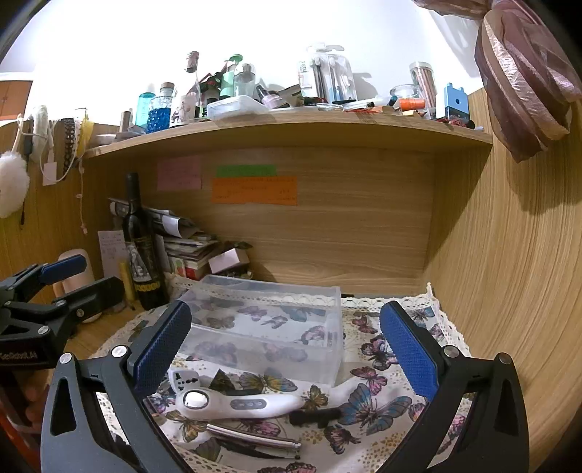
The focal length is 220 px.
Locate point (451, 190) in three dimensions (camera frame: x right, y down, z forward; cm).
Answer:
(32.1, -9.8, 33.8)

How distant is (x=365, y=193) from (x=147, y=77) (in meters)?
0.758

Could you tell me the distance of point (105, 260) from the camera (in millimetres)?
420

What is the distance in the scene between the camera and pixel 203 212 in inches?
21.13

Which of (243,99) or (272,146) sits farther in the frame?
(272,146)

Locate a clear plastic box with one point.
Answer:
(269, 328)

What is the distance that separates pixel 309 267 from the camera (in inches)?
20.73

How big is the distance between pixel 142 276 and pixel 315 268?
389 mm

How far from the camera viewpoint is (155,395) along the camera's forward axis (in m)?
0.209

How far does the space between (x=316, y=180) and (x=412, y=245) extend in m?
0.269

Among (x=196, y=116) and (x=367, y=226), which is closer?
(x=196, y=116)

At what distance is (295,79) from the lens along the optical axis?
42.3cm

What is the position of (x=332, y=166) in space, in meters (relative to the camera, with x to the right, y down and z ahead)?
(0.101, -0.161, 0.454)

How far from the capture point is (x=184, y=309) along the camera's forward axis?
0.324 ft

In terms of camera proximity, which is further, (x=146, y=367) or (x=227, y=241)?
(x=227, y=241)

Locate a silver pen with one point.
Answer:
(255,437)

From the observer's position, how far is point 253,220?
521 millimetres

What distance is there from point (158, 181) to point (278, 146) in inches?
13.66

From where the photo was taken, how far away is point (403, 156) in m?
0.415
